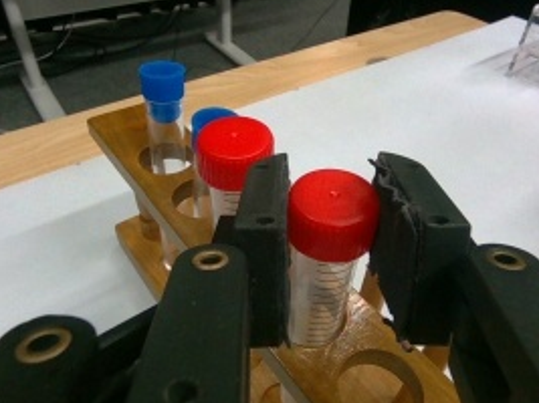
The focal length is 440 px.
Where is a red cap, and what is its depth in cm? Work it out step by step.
Position in the image: (334, 202)
Opposite edges: (334, 170), (334, 260)
Span in the image = 260 - 170 = 90 px
Actual span ~ 2.0 cm
Distance from the camera = focal length * actual span / span in the image = 440 * 2.0 / 90 = 9.8 cm
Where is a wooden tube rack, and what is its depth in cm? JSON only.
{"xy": [346, 377], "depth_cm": 12.0}
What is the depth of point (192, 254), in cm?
7.0
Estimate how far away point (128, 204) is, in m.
0.279
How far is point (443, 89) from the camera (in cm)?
43.1
